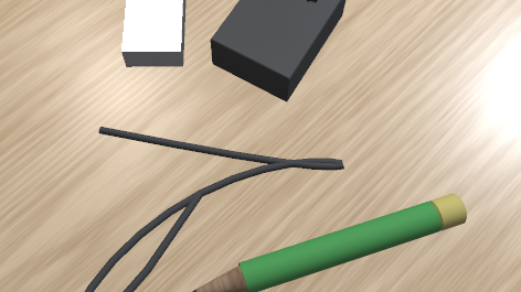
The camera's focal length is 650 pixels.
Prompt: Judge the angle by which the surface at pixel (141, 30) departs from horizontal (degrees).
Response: 0°

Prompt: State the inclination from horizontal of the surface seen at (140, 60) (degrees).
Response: 90°

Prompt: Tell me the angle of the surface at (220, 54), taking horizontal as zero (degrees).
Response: 90°

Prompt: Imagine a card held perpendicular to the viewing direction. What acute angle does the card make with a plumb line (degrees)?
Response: 66°

